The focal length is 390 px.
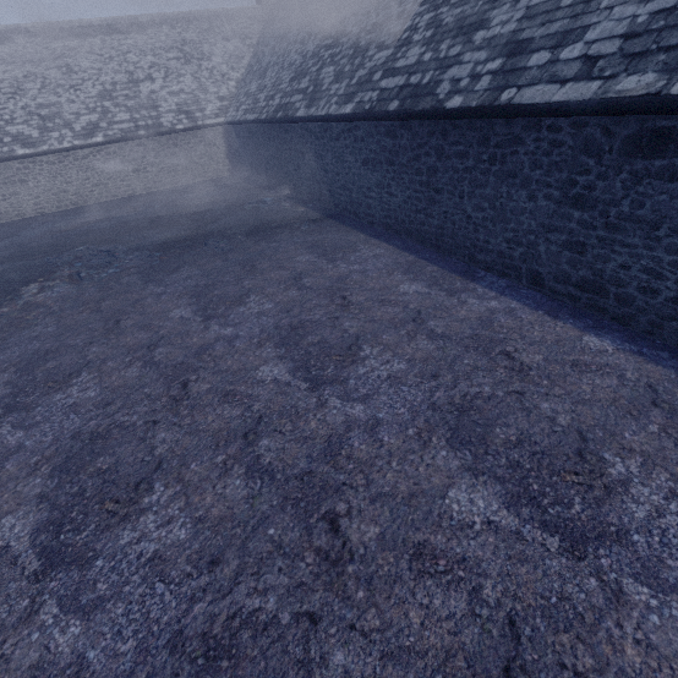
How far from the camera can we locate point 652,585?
292cm

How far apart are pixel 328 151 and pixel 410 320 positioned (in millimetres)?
8073

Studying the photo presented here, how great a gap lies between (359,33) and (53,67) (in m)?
20.0

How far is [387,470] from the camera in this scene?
411cm

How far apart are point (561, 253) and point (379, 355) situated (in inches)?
130

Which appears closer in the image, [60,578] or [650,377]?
[60,578]

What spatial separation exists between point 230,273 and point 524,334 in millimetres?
6803

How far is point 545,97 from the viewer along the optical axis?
5400mm

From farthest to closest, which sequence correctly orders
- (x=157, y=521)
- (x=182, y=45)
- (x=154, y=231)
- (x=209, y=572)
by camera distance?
1. (x=182, y=45)
2. (x=154, y=231)
3. (x=157, y=521)
4. (x=209, y=572)

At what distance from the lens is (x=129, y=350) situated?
7.03m

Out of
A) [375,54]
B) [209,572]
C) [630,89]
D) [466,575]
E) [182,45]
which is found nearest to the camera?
[466,575]

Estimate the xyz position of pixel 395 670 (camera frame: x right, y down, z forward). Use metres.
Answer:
(0.39, 2.27, 2.72)

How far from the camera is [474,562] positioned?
3.23 meters

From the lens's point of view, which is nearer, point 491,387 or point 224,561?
point 224,561

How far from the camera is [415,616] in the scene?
2.97 metres

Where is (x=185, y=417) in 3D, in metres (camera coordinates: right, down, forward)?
(-2.05, 1.05, 5.26)

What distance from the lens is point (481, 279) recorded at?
7.52m

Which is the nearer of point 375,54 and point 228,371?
point 228,371

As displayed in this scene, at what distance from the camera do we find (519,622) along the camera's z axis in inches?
112

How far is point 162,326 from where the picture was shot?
25.2ft

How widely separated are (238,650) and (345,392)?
294 cm

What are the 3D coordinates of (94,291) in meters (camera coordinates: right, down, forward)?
(-6.11, -1.18, 9.82)

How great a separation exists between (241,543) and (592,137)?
640 centimetres
